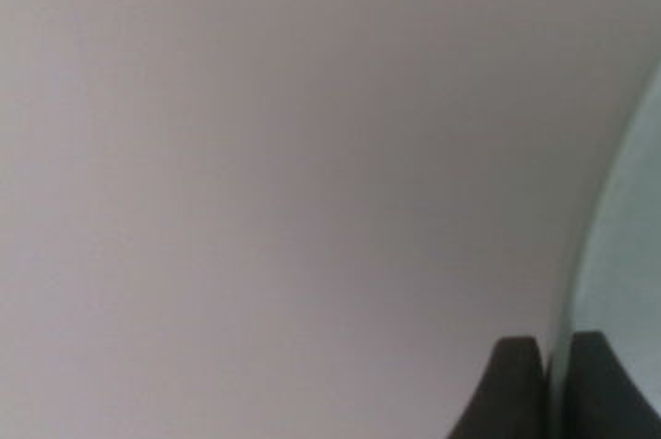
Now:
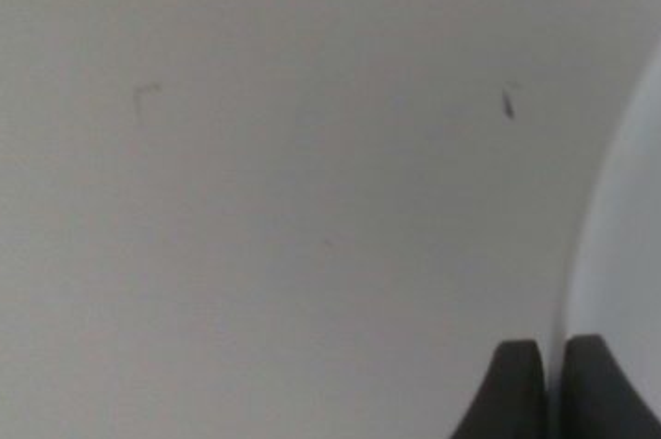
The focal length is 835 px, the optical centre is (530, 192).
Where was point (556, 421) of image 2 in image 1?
on the gripper
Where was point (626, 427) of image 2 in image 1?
on the gripper
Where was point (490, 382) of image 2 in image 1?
on the gripper
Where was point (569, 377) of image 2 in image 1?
on the gripper
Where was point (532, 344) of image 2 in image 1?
on the gripper
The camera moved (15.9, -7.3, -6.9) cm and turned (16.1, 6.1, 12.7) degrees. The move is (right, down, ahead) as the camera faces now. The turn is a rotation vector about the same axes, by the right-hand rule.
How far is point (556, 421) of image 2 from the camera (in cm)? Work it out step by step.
Match in image 1: it moves with the camera, so can't triangulate
Depth ≈ 11.5 cm
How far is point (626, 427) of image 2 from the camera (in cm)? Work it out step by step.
Match in image 1: it moves with the camera, so can't triangulate
Depth ≈ 9.0 cm
